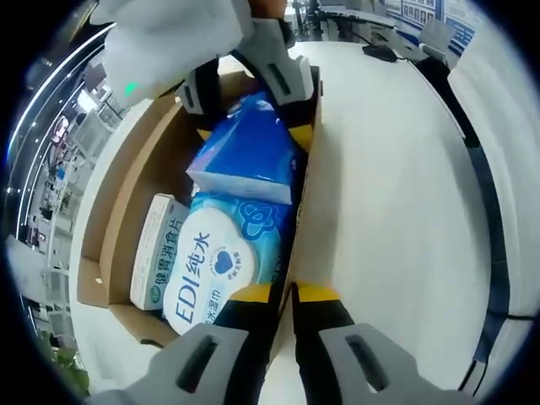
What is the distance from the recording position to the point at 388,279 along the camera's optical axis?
0.139 m

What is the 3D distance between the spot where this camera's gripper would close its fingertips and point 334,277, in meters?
0.063

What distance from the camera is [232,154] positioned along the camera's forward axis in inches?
5.28

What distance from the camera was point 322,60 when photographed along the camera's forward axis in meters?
0.316

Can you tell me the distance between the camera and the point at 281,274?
0.420 ft

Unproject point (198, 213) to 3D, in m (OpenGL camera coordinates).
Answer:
(-0.066, -0.008, -0.134)

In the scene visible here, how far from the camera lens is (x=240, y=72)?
0.166m

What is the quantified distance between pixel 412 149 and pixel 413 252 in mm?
137

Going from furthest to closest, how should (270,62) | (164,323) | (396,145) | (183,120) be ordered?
(396,145) > (183,120) > (164,323) > (270,62)

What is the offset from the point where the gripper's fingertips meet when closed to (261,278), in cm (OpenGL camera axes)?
(-1.0, 0.0, 1.1)

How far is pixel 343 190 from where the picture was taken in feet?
0.602

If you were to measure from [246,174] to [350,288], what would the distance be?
0.447 ft

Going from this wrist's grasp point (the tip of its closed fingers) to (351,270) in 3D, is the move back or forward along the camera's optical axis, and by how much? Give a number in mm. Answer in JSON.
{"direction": "forward", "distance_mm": 27}

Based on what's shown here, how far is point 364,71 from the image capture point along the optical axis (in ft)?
0.903

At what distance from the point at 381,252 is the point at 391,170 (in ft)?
0.325

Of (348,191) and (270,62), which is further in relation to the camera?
(348,191)

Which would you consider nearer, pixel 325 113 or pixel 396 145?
pixel 396 145

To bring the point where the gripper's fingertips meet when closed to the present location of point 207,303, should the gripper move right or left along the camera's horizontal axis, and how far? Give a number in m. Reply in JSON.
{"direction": "left", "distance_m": 0.049}

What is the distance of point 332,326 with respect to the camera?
0.187 ft

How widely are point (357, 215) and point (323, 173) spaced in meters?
0.061

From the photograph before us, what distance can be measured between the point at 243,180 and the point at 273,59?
88mm

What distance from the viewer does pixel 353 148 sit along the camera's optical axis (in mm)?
202

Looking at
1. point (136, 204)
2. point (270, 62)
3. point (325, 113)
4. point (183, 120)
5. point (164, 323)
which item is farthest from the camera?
point (325, 113)

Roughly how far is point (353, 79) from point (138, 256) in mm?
427

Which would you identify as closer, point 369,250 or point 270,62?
point 270,62

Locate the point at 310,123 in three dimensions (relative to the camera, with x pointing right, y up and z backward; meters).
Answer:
(0.023, 0.062, -0.126)

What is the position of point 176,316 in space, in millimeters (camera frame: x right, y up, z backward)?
(-83, -90, -103)
